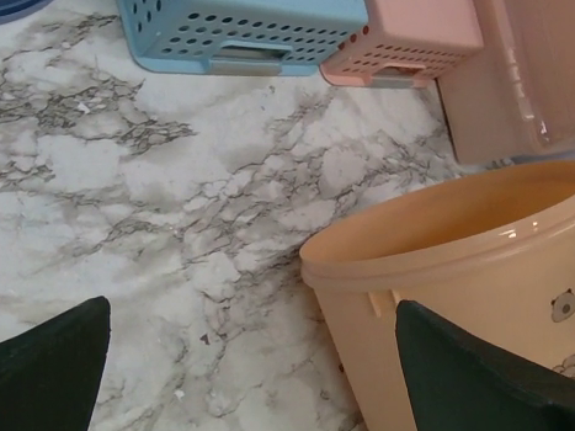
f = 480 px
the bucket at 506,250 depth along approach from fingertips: 9.2 cm
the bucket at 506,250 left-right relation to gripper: right
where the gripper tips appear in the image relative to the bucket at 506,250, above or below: below
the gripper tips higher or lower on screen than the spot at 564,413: higher
